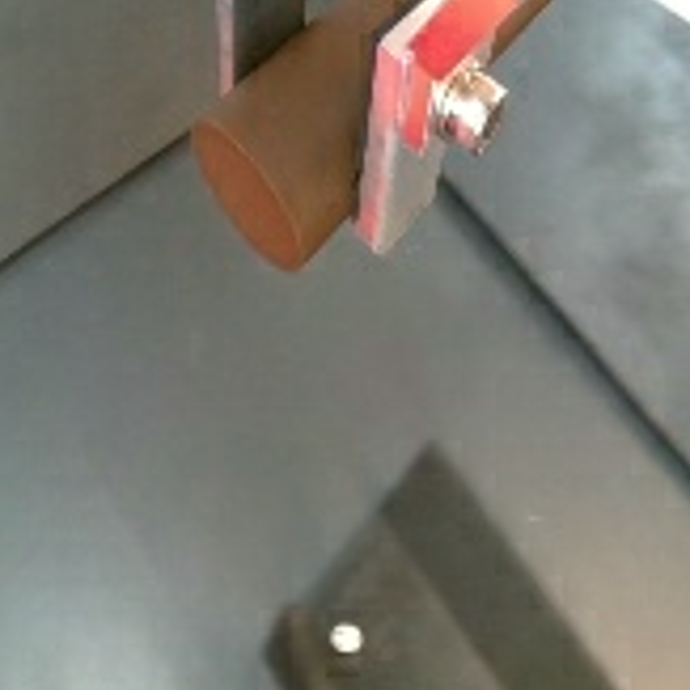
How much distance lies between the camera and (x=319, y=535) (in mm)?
340

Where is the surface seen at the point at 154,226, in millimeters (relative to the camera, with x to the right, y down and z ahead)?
(-113, -53, 382)

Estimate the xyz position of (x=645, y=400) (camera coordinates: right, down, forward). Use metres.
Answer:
(0.167, 0.022, 0.391)

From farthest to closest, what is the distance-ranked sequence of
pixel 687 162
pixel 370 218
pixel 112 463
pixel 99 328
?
pixel 687 162
pixel 99 328
pixel 112 463
pixel 370 218

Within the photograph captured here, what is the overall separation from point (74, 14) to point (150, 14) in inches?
1.80

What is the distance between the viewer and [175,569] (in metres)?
0.32

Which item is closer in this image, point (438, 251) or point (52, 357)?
point (52, 357)

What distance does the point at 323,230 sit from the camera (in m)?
0.14

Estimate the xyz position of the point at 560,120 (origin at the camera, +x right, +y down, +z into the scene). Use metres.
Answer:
(0.127, -0.100, 0.399)

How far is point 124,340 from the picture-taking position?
13.93 inches

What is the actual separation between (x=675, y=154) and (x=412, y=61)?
1.059 feet

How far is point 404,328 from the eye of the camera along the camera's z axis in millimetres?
391

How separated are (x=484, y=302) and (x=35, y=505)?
0.865 ft

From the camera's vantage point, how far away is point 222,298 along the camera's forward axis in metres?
0.38

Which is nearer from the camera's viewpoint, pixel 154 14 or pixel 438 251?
pixel 154 14

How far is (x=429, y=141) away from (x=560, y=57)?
318 millimetres

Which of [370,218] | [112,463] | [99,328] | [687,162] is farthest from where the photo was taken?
[687,162]

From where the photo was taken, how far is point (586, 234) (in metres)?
0.40

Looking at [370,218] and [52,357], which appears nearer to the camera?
[370,218]

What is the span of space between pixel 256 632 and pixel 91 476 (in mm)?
100

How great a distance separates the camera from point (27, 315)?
1.138 ft

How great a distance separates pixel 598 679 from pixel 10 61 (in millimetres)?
363

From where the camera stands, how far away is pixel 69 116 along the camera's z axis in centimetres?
35.5
